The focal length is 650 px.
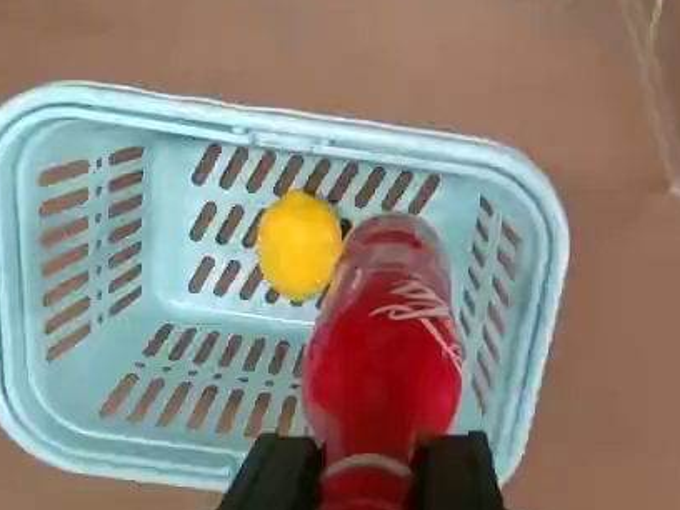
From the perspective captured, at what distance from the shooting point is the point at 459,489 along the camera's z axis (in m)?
0.115

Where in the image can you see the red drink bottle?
(389, 337)

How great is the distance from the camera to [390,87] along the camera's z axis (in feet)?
1.628

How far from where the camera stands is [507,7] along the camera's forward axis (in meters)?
0.469

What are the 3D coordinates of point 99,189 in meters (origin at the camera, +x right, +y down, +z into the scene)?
(-0.162, -0.045, 0.458)

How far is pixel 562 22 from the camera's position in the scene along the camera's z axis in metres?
0.467

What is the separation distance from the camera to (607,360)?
0.546 m

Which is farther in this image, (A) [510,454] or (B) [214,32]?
(B) [214,32]

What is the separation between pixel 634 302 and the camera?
1.730 ft

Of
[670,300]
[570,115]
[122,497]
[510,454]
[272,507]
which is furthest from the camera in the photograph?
[122,497]

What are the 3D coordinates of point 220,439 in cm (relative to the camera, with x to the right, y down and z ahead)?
(-7.6, 11.9, 42.5)

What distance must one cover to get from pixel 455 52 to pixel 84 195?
0.282 metres

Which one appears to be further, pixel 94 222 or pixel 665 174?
pixel 665 174

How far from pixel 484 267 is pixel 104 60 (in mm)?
329

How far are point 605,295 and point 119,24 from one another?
1.457ft

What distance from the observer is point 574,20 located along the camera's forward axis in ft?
1.528

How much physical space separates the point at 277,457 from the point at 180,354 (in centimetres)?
41.1

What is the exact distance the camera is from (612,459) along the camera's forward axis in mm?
577

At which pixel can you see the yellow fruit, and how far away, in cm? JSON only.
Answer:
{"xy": [300, 245], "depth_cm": 47.9}
